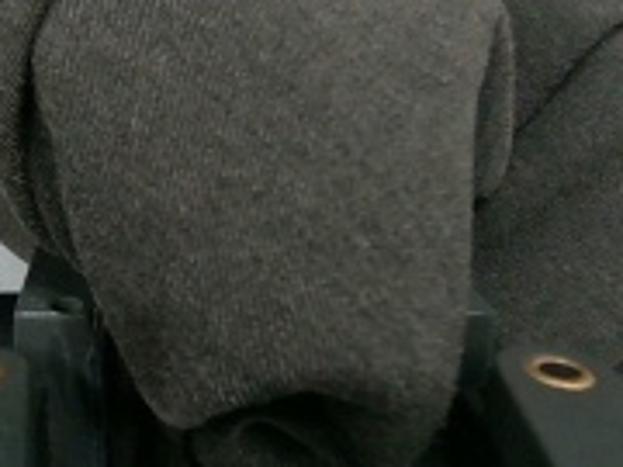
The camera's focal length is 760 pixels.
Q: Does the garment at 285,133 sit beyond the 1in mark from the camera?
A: Yep.
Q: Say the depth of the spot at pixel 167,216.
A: 2.7in.
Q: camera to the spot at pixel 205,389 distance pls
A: 2.7in.
